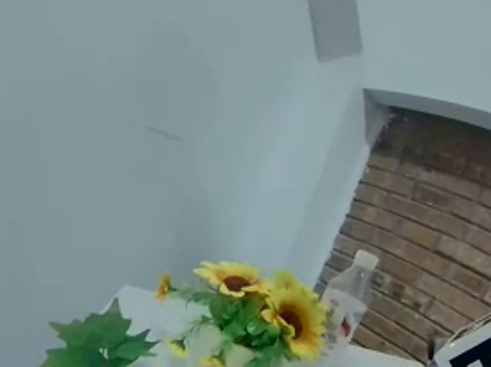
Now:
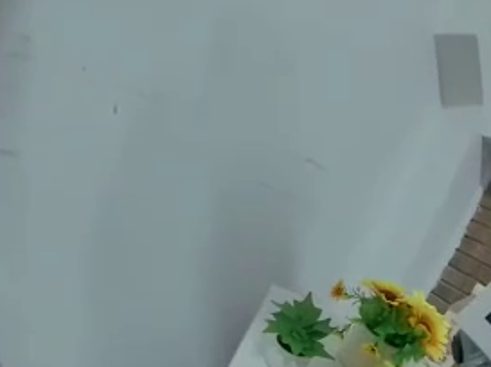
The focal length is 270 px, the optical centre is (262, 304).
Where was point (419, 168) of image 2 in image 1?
[296, 130]
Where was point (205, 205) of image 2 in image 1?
[24, 202]
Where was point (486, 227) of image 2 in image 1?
[376, 188]
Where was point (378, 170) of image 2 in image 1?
[245, 134]
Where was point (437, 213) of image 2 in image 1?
[319, 177]
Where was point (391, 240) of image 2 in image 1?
[271, 213]
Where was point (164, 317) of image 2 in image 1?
[10, 345]
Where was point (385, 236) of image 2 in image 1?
[265, 210]
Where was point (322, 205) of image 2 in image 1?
[179, 182]
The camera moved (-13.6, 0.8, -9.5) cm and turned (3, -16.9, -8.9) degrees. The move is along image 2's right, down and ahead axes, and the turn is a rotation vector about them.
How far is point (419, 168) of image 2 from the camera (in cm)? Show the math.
Match in image 1: (296, 130)
Lens distortion: too large to triangulate
Depth by eye ≈ 76.2 cm
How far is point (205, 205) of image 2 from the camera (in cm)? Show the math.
Match in image 1: (24, 202)
Lens distortion: too large to triangulate
Depth by eye ≈ 57.7 cm
